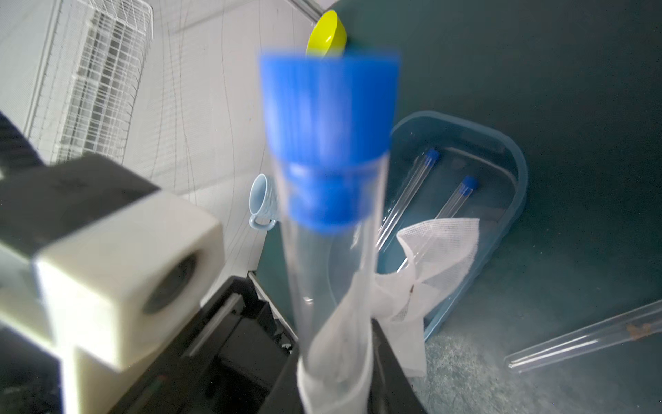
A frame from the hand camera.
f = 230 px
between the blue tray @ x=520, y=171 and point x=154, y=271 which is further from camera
blue tray @ x=520, y=171
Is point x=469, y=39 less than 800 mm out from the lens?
yes
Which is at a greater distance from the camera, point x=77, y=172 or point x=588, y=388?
point x=588, y=388
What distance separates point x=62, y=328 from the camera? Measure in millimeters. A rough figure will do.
57
